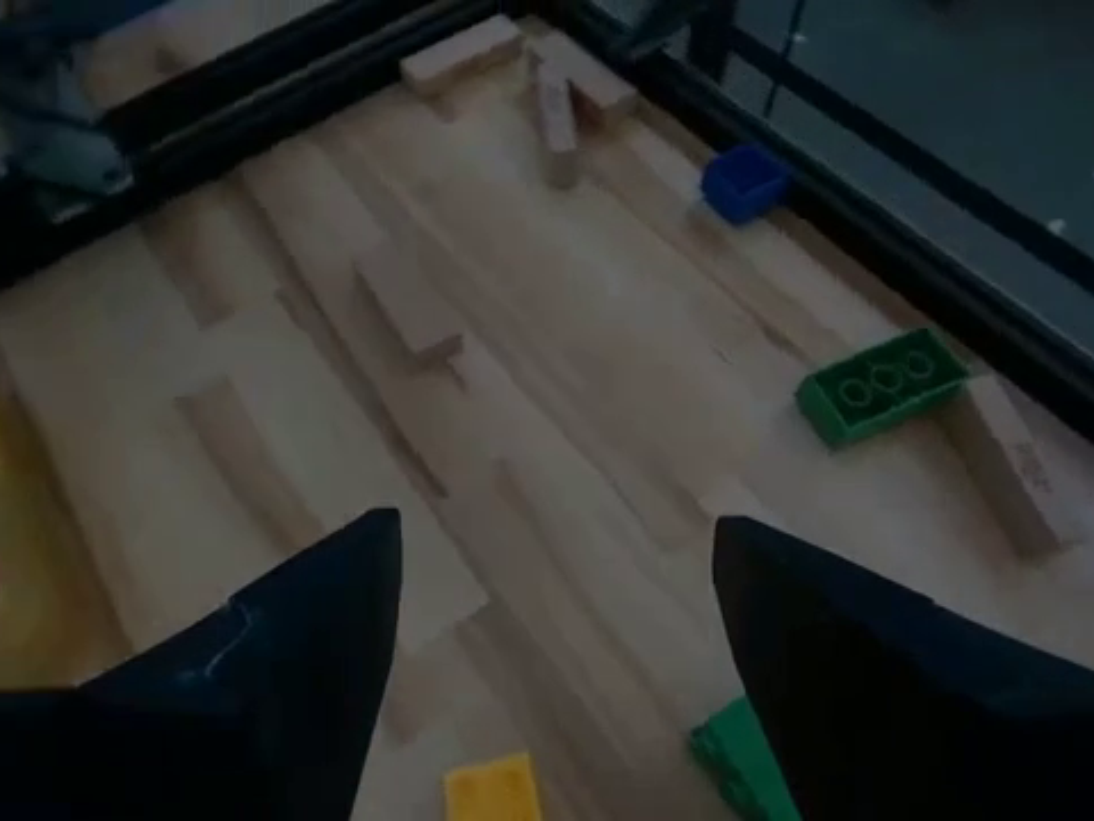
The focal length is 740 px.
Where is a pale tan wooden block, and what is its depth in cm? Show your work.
Location: (983, 423)
Edges: (967, 387), (1052, 553)
Size in the image = √((1052 − 967)² + (553 − 387)²) = 186 px
True size ≈ 7.3 cm
Distance from the camera = focal length × true size / size in the image = 740 × 7.3 / 186 = 29.0 cm
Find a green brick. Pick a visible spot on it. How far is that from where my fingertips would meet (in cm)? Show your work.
Where the fingertips would meet: pixel (568, 541), depth ≈ 10.9 cm
Green brick: pixel (883, 386), depth ≈ 32.9 cm
Forward = object depth − fingertip depth = 32.9 − 10.9 = 22.0 cm
Right of the fingertips ≈ 16.1 cm
Down from the fingertips ≈ -3.1 cm
Total distance = √(forward² + right² + down²) = √(22.0² + 16.1² + (-3.1)²) = 27.4 cm
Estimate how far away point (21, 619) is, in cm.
27.0
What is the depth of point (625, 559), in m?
0.315
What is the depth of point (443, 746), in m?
0.285
